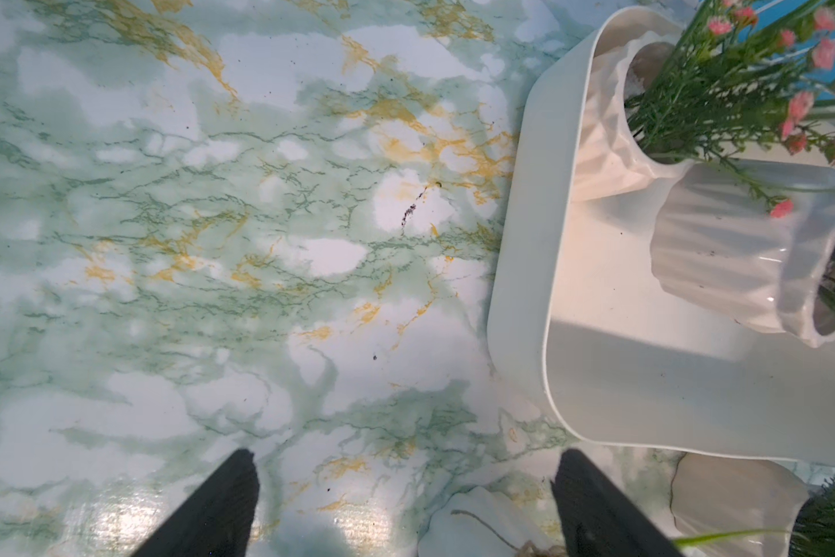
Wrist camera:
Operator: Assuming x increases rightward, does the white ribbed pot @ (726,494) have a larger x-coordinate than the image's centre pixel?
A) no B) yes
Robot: B
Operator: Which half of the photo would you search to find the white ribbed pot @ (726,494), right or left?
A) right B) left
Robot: A
